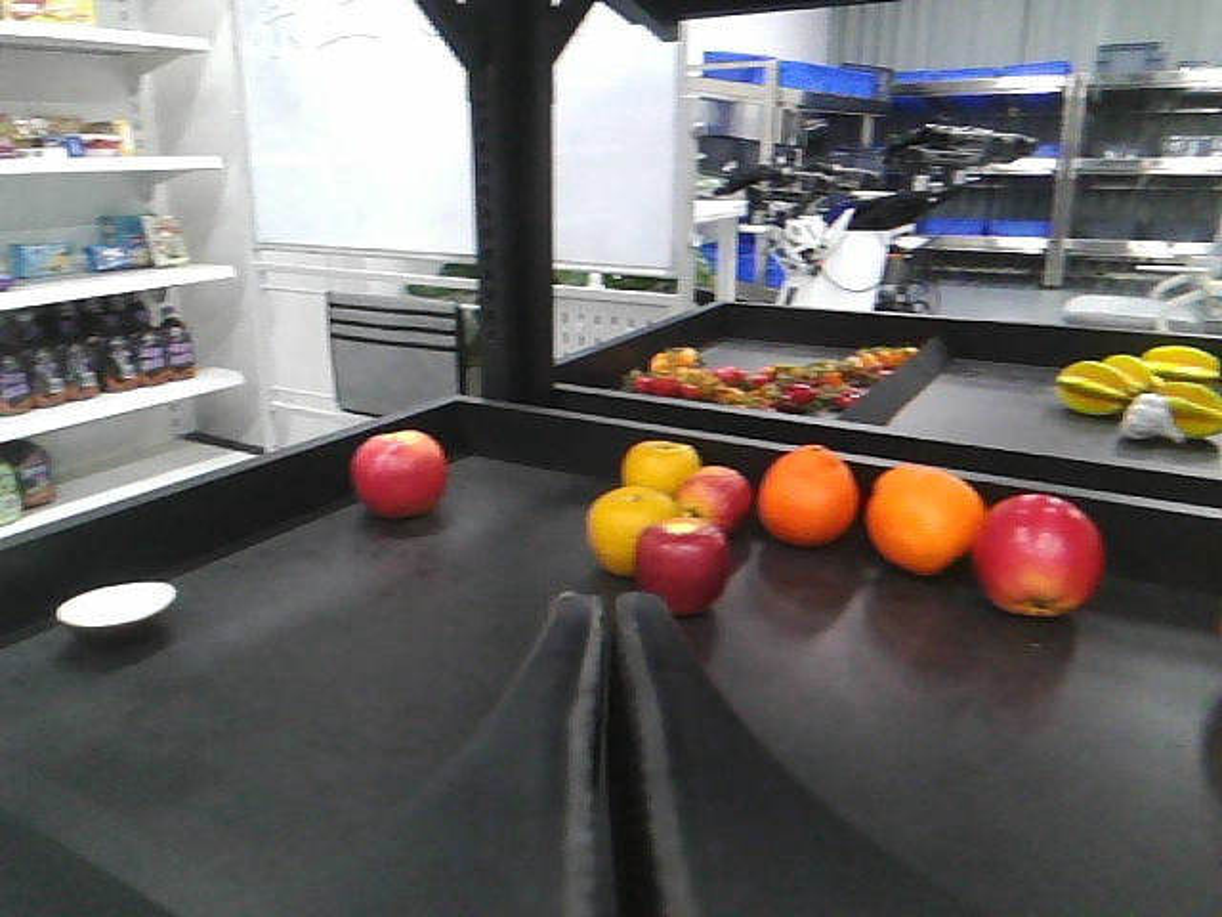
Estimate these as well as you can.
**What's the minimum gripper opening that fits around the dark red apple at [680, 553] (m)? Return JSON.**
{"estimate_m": 0.08}

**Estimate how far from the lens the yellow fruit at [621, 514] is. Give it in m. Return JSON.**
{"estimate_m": 0.83}

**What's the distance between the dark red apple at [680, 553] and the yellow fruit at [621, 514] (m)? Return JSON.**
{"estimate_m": 0.09}

